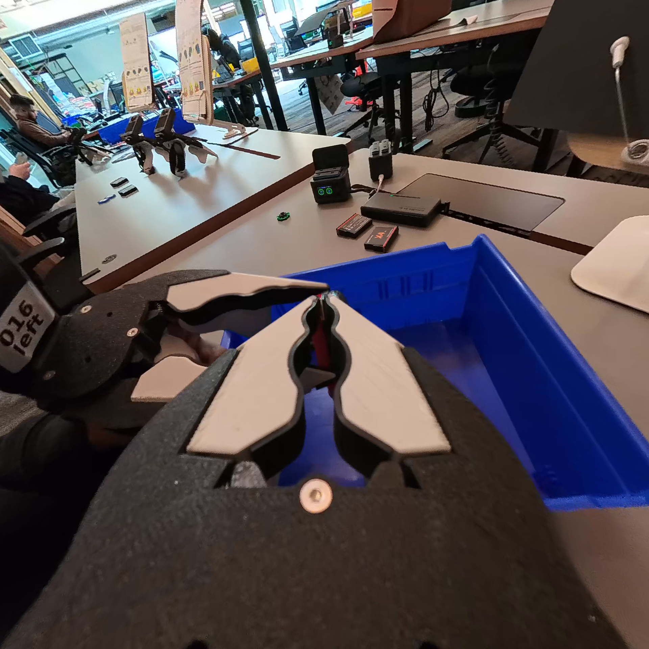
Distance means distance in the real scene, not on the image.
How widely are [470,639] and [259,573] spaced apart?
3.1cm

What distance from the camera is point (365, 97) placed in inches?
101.08

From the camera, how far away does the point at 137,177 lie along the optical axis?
1091mm

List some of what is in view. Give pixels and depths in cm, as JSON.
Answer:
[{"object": "grey table", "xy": [229, 251], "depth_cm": 55.7}, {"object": "black charging case", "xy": [331, 182], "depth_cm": 55.0}, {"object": "blue bin", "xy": [528, 351], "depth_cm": 20.5}, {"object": "black power bank", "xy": [401, 209], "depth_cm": 46.3}]

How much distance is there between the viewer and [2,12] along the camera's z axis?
3.817 metres

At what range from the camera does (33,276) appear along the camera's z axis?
837 millimetres

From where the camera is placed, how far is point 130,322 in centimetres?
15.7

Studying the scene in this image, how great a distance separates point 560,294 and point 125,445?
0.437 m

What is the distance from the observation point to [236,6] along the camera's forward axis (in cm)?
447.7

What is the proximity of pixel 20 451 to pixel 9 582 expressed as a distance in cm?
7.9

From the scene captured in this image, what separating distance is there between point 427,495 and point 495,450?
24 millimetres

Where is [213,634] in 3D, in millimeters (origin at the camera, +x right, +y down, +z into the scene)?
(-15, 43, 37)

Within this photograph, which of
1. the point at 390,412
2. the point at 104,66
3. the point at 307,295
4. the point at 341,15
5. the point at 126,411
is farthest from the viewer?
the point at 104,66

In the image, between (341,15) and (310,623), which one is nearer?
(310,623)

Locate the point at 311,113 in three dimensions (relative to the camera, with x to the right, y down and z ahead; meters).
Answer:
(-0.209, -3.297, 4.252)

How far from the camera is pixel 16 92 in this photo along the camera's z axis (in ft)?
12.398

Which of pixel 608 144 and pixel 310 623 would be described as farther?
pixel 608 144

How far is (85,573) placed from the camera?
1.78 inches
